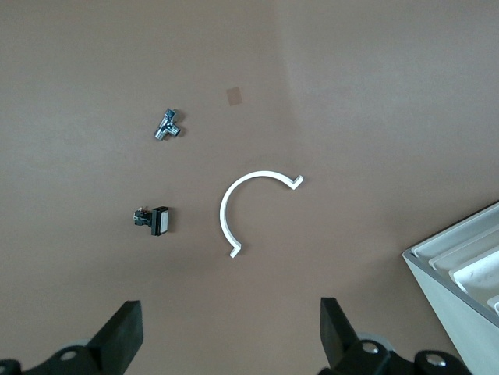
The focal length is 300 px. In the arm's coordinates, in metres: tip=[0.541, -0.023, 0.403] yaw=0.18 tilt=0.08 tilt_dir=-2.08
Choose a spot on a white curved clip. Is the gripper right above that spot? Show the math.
White curved clip: pixel (262, 173)
Spot straight below the gripper: (258, 190)
Error right in the image ≈ 0.009 m
Error up in the image ≈ 0.032 m
Image right, in the arm's axes = (cos(yaw), sin(yaw)) = (cos(0.18), sin(0.18)) = (0.984, 0.179)
Image up, in the arm's axes = (-sin(yaw), cos(yaw)) = (-0.179, 0.984)
Move = error right × image right + error up × image up = 0.009 × (0.984, 0.179) + 0.032 × (-0.179, 0.984) = (0.003, 0.033) m
Target = tip + move = (0.541, -0.023) + (0.003, 0.033) = (0.544, 0.010) m
Length of the move = √(0.003² + 0.033²) = 0.033 m
Lined up (within 0.02 m)? 0.033 ≥ 0.02, so no
